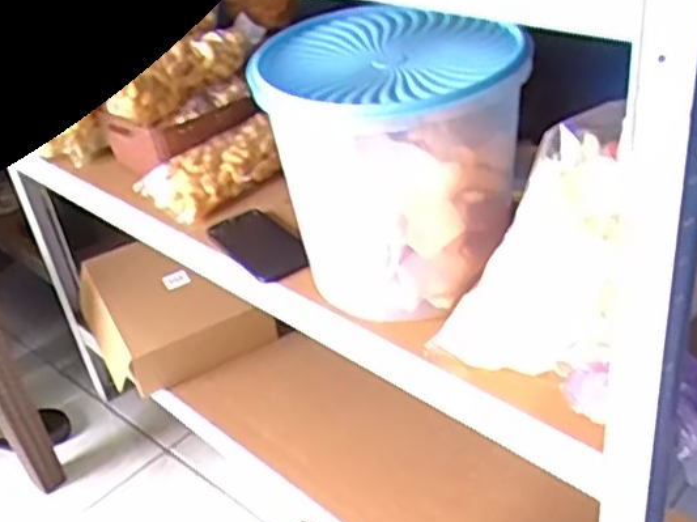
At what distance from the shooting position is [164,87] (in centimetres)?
108.6

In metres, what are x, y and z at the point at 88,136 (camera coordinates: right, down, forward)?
(-0.391, -0.187, 1.205)

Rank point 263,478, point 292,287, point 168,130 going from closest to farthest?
point 292,287 → point 168,130 → point 263,478

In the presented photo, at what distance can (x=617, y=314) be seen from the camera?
56.4 cm

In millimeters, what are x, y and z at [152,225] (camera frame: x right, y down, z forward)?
(-263, -47, 1077)

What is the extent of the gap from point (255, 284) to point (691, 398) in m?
0.48

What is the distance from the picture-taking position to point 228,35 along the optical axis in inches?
44.95

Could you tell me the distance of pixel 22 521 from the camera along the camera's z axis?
142.5 centimetres

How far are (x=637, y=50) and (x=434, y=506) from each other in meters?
0.81

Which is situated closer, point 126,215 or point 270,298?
point 270,298

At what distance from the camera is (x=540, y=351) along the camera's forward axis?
25.88 inches

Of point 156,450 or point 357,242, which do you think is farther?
point 156,450

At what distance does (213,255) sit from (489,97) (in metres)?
0.40

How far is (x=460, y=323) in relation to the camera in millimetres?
713

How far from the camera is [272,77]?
2.409 ft

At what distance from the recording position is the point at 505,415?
70.6 centimetres

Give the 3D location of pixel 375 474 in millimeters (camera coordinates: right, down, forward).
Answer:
(41, 319, 1193)

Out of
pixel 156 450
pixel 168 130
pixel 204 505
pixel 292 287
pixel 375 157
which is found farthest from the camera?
pixel 156 450

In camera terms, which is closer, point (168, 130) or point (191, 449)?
point (168, 130)

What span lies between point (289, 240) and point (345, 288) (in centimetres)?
16.6

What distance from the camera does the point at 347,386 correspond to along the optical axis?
3.987 ft

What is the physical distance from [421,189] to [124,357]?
788 millimetres

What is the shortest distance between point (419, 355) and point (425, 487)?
0.44 metres
